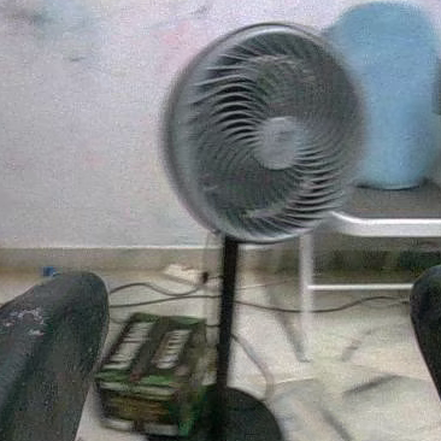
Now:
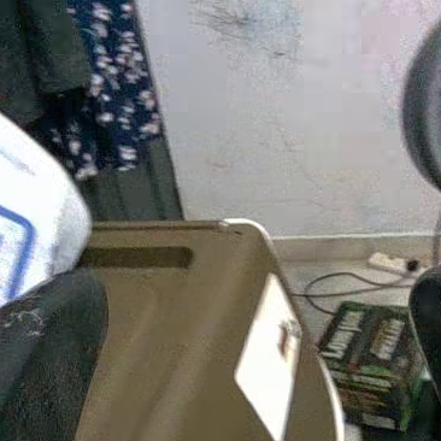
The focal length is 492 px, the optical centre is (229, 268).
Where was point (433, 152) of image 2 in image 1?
[185, 178]
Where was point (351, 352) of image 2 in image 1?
[136, 363]
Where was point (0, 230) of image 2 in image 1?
out of view
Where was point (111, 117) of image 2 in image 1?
out of view
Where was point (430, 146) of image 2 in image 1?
[179, 172]
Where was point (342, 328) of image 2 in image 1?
[127, 339]
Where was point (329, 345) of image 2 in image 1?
[113, 357]
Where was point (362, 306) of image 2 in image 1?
[151, 317]
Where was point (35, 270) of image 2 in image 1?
out of view
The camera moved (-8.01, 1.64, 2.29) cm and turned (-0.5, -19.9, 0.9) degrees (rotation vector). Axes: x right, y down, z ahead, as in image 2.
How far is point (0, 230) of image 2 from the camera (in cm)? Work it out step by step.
Match in image 1: out of view, so can't triangulate
Depth by eye ≈ 24.1 cm
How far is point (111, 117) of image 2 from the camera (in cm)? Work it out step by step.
Match in image 1: out of view, so can't triangulate
Depth by eye ≈ 86.9 cm
